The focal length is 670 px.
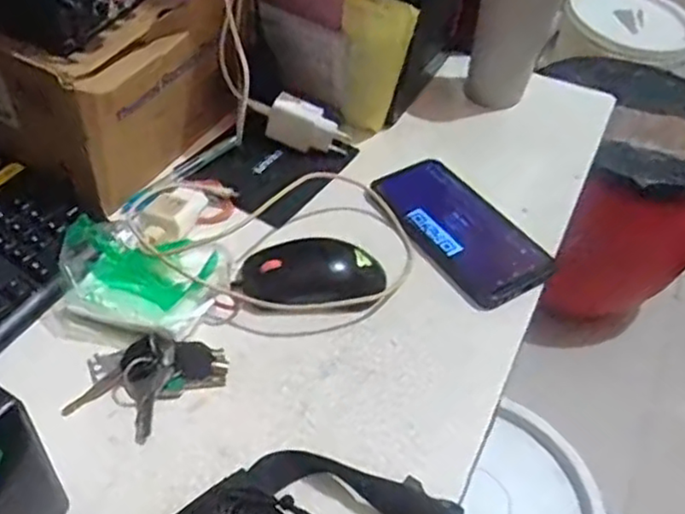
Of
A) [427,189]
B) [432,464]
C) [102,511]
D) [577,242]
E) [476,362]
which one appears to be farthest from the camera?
[577,242]

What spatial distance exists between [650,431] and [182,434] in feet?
4.552

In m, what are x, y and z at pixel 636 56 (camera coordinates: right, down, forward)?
(0.714, -0.489, 1.738)

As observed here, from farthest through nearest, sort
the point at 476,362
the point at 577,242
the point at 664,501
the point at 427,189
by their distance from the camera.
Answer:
the point at 664,501 > the point at 577,242 > the point at 427,189 > the point at 476,362

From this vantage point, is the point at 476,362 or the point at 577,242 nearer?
the point at 476,362

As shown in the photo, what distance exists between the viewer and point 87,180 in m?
0.538

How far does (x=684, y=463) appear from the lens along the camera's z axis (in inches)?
60.40

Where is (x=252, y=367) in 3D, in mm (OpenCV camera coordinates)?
(-66, 81, 486)

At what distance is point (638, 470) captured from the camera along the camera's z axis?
1587 millimetres

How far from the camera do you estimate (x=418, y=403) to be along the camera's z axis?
48.0 centimetres

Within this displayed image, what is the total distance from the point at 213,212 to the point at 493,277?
0.244 metres

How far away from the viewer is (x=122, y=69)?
503mm

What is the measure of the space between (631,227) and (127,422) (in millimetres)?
1048

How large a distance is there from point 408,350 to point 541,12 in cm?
36.2

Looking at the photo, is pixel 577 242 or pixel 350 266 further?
pixel 577 242

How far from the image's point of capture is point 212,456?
43.6cm

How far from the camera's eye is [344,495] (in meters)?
0.423

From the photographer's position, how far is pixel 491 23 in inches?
27.02

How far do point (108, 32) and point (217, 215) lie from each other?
174mm

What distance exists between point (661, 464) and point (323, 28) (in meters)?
1.359

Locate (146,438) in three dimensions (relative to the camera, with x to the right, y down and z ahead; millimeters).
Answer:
(-131, 122, 437)

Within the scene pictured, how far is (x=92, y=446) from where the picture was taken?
1.412 ft

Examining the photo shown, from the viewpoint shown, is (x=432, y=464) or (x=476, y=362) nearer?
(x=432, y=464)
